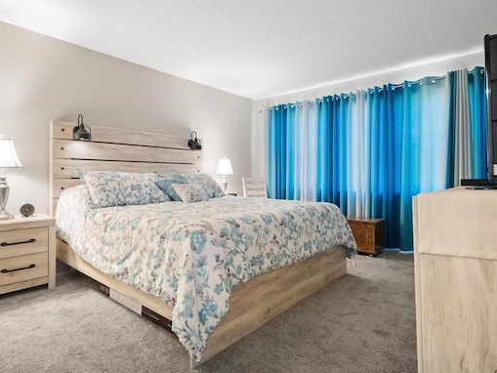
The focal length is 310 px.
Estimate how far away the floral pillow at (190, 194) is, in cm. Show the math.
Endpoints: (175, 192), (206, 192)
Actual size ≈ 31.7 cm
Size in pixels = 206 - 175 = 31 px
Distance = focal length * actual size / size in pixels = 310 * 31.7 / 31 = 317.0 cm
